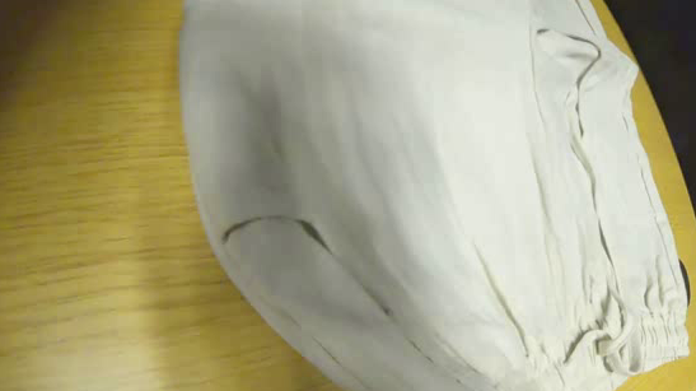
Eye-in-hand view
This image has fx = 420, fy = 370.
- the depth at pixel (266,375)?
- 12.1 cm
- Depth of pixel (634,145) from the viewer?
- 28.8 cm
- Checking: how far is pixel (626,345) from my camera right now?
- 17.8 cm
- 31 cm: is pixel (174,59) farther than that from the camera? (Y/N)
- N
